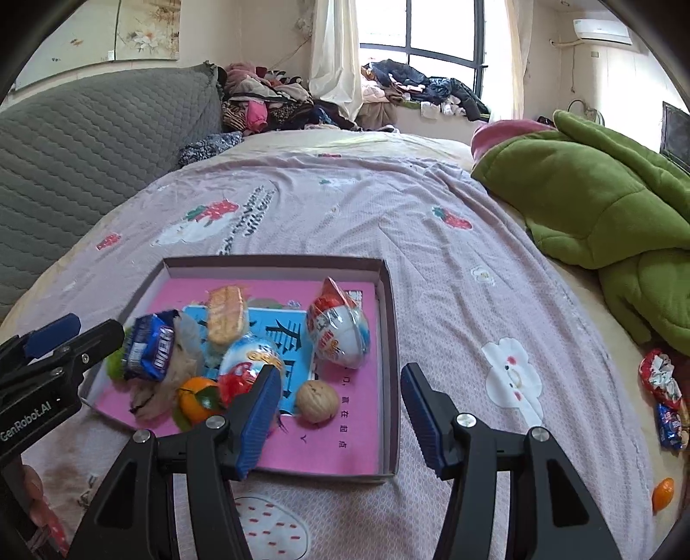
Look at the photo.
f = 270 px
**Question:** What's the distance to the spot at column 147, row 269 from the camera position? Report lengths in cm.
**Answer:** About 33 centimeters

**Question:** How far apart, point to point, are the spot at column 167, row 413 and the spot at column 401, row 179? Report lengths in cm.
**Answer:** About 59 centimeters

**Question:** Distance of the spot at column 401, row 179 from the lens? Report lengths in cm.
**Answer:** About 54 centimeters

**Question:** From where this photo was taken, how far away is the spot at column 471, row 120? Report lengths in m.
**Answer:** About 1.92 meters

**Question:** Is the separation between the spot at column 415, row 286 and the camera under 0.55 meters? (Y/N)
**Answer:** Y

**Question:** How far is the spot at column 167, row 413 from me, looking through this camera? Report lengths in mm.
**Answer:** About 177 millimeters

